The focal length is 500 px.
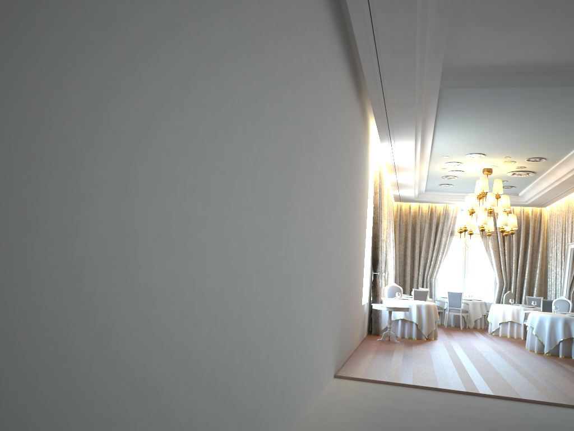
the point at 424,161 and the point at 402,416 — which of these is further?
the point at 424,161

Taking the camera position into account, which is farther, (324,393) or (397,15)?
(324,393)

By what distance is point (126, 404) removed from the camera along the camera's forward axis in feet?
5.88

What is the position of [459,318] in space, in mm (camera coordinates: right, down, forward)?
(5366, 3192, 15425)

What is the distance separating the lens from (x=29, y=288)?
4.31 ft

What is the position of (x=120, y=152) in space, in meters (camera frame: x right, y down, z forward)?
(-0.56, -0.21, 1.68)

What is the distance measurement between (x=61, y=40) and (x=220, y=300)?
1.57 m

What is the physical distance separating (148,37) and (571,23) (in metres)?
5.96

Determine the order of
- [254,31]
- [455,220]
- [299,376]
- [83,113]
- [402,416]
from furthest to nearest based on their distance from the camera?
[455,220]
[402,416]
[299,376]
[254,31]
[83,113]

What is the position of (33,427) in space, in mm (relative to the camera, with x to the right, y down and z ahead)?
(-687, 576, 1349)

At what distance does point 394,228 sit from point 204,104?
16.1m

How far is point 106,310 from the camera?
1647 millimetres

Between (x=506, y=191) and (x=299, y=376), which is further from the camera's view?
(x=506, y=191)

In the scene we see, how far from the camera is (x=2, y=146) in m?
1.20

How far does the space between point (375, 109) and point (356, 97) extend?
470 mm

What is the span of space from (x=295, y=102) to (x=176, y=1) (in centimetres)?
205

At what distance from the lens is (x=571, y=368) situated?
29.1ft

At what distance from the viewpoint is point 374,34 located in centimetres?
557

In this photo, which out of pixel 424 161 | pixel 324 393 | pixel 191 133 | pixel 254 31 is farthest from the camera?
pixel 424 161

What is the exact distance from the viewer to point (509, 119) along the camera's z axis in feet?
29.1

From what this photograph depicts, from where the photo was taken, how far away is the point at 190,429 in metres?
2.33

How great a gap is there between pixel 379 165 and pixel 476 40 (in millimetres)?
5238

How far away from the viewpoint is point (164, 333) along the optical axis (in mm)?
2042
